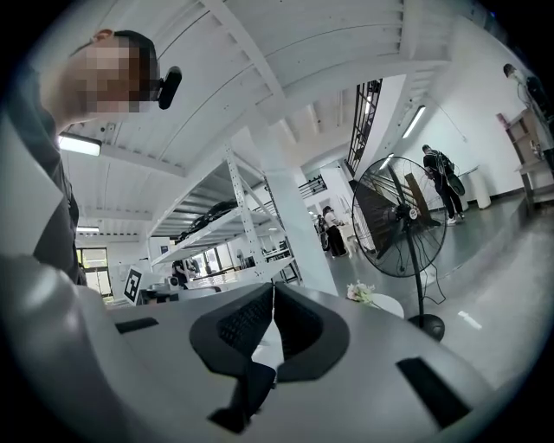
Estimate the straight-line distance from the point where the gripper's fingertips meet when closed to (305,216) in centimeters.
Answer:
99.9

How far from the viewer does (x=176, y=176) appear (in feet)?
6.002

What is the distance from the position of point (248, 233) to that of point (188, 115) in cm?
167.6

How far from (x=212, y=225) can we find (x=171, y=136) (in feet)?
5.159

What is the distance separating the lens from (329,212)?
361.3cm

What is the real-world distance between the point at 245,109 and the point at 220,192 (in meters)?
1.194

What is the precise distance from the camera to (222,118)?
1.384 m

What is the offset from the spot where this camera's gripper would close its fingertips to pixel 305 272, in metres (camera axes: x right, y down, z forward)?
(0.231, 0.382, 0.920)

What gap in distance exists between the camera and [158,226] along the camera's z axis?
4.333ft

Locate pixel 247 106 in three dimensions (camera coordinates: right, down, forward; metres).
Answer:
(-0.400, -1.460, 1.358)

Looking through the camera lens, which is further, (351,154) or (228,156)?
(351,154)

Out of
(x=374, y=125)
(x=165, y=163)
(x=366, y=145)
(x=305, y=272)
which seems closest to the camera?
(x=305, y=272)

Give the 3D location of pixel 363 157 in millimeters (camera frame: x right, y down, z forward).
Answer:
(2885, -2076, 3694)

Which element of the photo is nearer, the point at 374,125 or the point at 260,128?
the point at 260,128

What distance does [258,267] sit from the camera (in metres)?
0.690

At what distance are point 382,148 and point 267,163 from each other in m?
3.669

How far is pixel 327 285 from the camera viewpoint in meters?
0.987

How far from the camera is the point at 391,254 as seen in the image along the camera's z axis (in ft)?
2.101

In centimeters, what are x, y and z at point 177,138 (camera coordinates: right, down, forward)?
(-138.9, -111.2, 136.0)

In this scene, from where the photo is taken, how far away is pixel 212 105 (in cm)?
116.0

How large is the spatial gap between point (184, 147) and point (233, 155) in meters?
1.418

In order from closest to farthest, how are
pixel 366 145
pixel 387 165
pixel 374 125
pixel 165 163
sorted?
pixel 387 165
pixel 165 163
pixel 374 125
pixel 366 145

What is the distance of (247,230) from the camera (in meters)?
0.729

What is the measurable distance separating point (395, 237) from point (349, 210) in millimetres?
2714

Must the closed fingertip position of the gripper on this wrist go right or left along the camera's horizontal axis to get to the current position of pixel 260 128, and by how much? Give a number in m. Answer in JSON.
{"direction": "left", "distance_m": 0.199}

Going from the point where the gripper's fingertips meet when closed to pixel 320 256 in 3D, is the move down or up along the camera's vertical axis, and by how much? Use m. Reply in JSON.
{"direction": "down", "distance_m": 0.258}

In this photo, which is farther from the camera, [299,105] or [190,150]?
[190,150]
